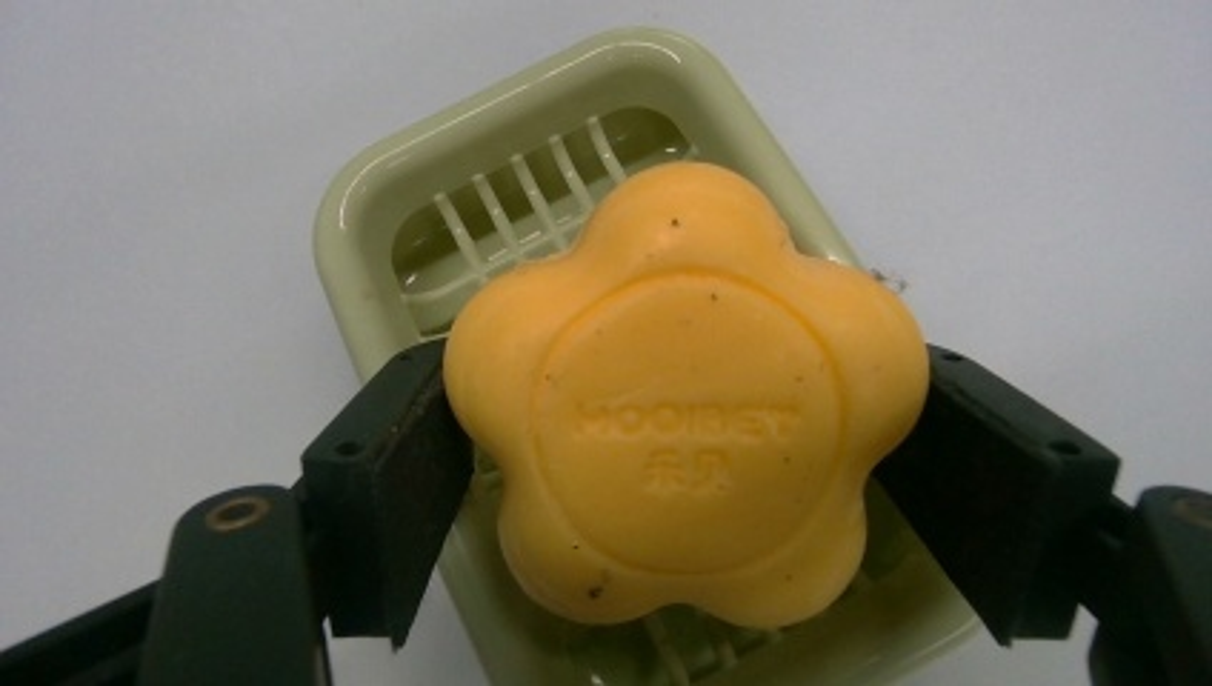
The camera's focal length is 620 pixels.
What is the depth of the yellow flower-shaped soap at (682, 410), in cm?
7.3
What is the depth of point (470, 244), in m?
0.130
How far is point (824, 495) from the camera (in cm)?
7.0
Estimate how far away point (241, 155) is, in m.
0.156
